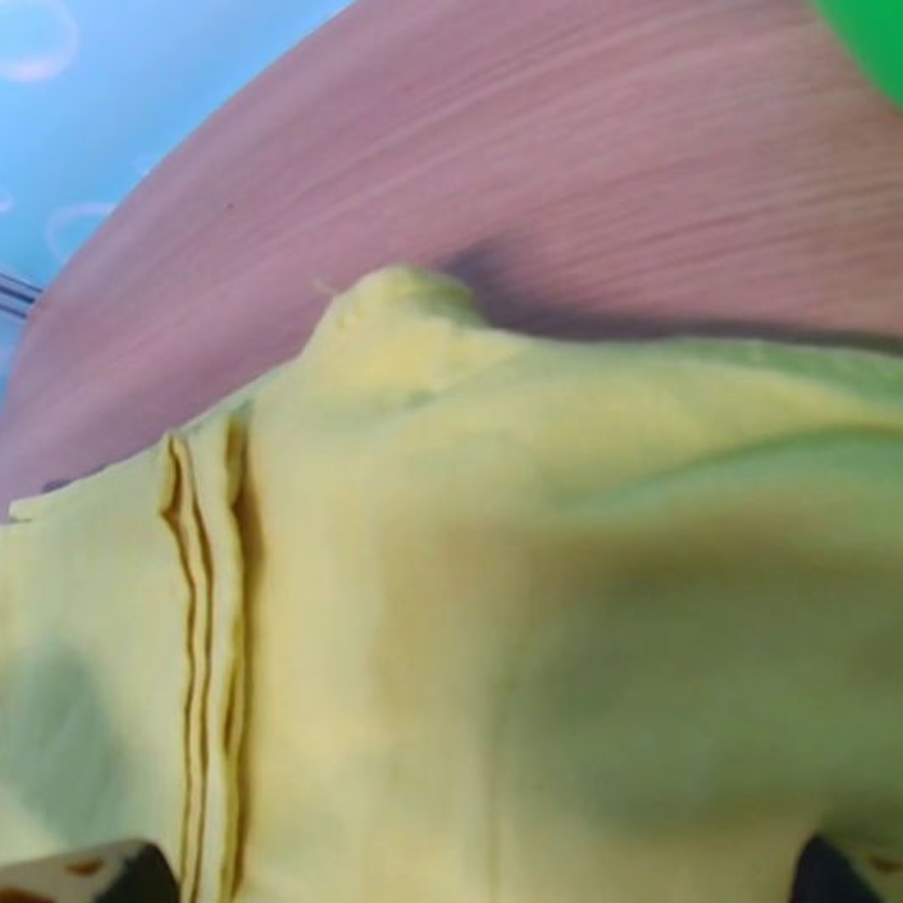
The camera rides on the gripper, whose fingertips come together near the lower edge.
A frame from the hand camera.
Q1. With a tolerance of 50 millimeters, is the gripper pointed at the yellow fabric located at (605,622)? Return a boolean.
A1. true

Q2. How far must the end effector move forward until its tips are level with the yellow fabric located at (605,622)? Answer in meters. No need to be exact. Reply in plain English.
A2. The approach depth from the fingertips to the yellow fabric located at (605,622) is about 0.05 meters.

